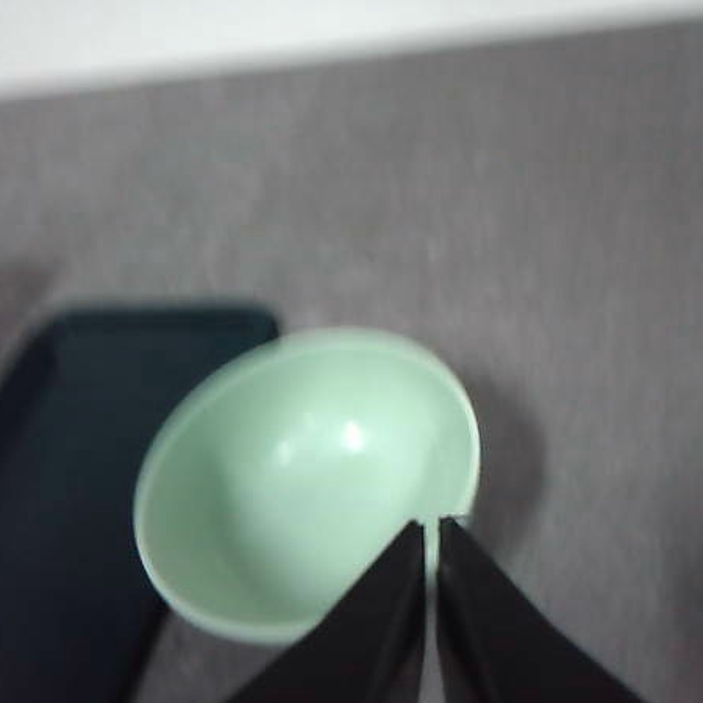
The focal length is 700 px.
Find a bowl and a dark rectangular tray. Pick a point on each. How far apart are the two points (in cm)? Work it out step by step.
Bowl: pixel (333, 436), depth ≈ 34.3 cm
Dark rectangular tray: pixel (38, 608), depth ≈ 31.4 cm
Difference across the image ≈ 14.6 cm
Depth difference = 34.3 - 31.4 = 2.9 cm
Distance = sqrt(difference across the image^2 + depth difference^2) = sqrt(14.6^2 + 2.9^2) = 14.9 cm
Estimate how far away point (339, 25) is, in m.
0.610
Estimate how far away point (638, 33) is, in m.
0.544
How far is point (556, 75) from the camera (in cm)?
52.8
